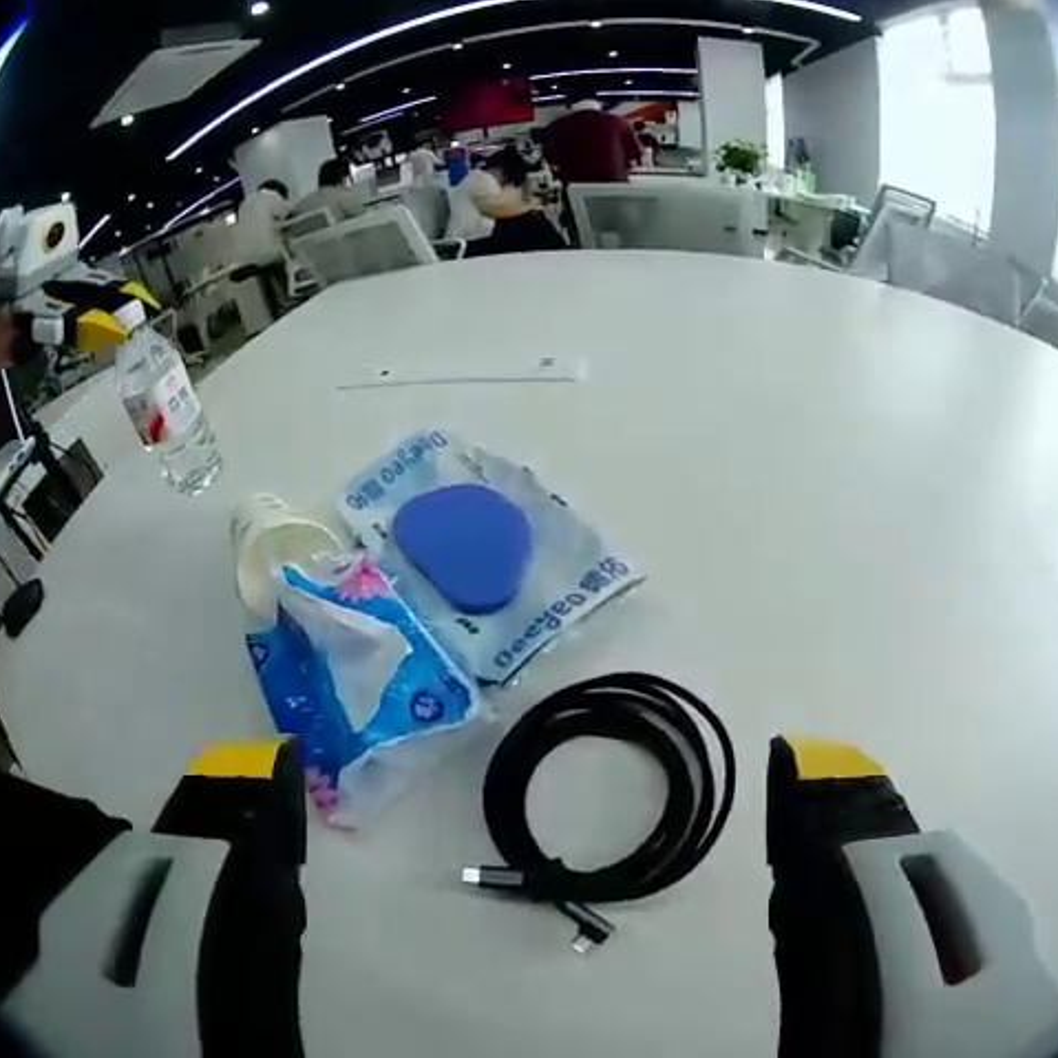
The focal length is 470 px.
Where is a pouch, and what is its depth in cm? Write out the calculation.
Position in the image: (482, 551)
Edges: (429, 581), (509, 501)
Size in pixels = sqrt((509 - 429)^2 + (581 - 501)^2) = 113 px
True size: about 7.5 cm
Distance from the camera = focal length * true size / size in pixels = 470 * 7.5 / 113 = 31.2 cm
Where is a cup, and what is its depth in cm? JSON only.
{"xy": [277, 546], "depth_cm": 26.0}
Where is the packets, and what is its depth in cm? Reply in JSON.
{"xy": [502, 639], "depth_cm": 24.7}
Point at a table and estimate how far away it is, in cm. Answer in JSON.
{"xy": [884, 484], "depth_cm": 30.6}
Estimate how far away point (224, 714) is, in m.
0.252
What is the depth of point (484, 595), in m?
0.269
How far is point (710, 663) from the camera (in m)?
0.238
